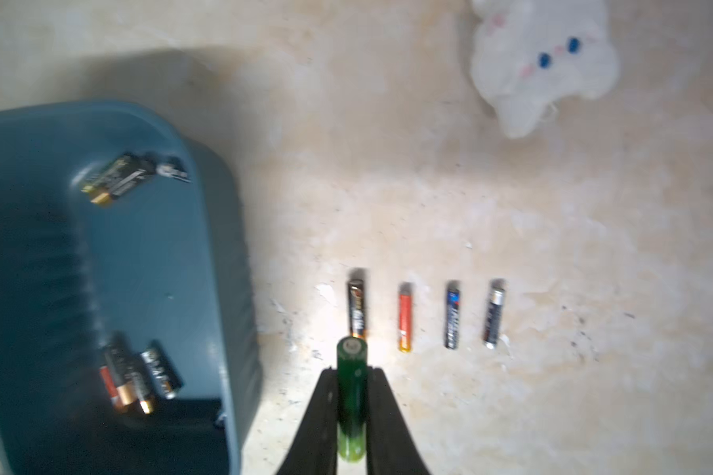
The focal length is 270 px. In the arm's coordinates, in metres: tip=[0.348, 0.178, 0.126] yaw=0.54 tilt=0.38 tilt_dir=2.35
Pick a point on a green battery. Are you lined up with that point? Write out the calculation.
Green battery: pixel (351, 357)
Where the gripper would land: (353, 387)
Gap right in the picture ≈ 0.000 m
Gap up in the picture ≈ 0.017 m
Picture right, in the arm's axes = (cos(yaw), sin(yaw)) = (cos(0.54), sin(0.54)) = (0.858, 0.514)
Picture up, in the arm's axes = (-sin(yaw), cos(yaw)) = (-0.514, 0.858)
Move = gap right · picture right + gap up · picture up = 0.000 · (0.858, 0.514) + 0.017 · (-0.514, 0.858) = (-0.009, 0.015) m
Goal = tip + move = (0.348, 0.178) + (-0.009, 0.015) = (0.339, 0.193) m
Distance to move = √((-0.009)² + 0.015²) = 0.017 m
Lined up (within 0.02 m)? 0.017 < 0.02, so yes
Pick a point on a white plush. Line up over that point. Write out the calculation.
White plush: pixel (541, 62)
Where the gripper would land: (353, 387)
Gap right in the picture ≈ 0.098 m
Gap up in the picture ≈ 0.134 m
Picture right, in the arm's axes = (cos(yaw), sin(yaw)) = (cos(0.54), sin(0.54)) = (0.858, 0.514)
Picture up, in the arm's axes = (-sin(yaw), cos(yaw)) = (-0.514, 0.858)
Move = gap right · picture right + gap up · picture up = 0.098 · (0.858, 0.514) + 0.134 · (-0.514, 0.858) = (0.015, 0.165) m
Goal = tip + move = (0.348, 0.178) + (0.015, 0.165) = (0.363, 0.343) m
Distance to move = √(0.015² + 0.165²) = 0.166 m
Lined up before the move (within 0.02 m)? 0.166 ≥ 0.02, so no
